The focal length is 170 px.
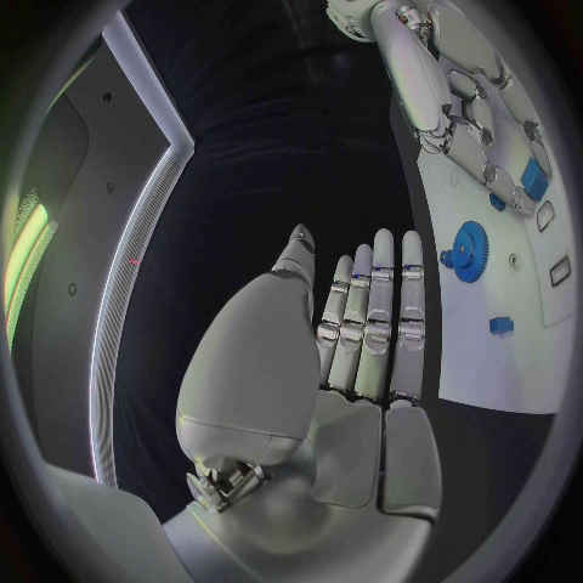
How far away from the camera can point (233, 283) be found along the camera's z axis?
2.308 ft

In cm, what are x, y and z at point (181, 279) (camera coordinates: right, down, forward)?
(-62.8, -5.1, 79.4)

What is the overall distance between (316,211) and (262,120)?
0.775 m

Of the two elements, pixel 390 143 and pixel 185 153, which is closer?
pixel 390 143

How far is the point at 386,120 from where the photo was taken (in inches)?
26.84

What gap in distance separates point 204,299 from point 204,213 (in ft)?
1.439

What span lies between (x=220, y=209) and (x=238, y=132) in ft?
1.849

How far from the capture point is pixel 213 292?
72.5 centimetres

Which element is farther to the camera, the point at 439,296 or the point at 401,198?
the point at 401,198

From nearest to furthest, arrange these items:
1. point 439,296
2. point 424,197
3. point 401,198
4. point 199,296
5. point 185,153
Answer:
point 439,296, point 424,197, point 401,198, point 199,296, point 185,153

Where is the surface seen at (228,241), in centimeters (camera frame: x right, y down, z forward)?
(-32.3, -19.7, 76.2)

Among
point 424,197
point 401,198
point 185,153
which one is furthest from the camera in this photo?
point 185,153

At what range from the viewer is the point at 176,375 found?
26.32 inches

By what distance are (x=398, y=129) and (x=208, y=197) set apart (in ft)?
3.318

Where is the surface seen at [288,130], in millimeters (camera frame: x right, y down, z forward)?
(-39, -770, 818)

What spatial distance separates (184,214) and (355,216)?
1.049 meters

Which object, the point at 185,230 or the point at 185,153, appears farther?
the point at 185,153

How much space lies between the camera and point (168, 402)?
63.9 centimetres

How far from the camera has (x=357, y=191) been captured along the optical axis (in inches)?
25.18

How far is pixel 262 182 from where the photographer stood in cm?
78.5

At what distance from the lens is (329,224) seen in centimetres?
64.1

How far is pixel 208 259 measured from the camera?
0.774 metres

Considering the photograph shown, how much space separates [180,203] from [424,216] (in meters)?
1.361
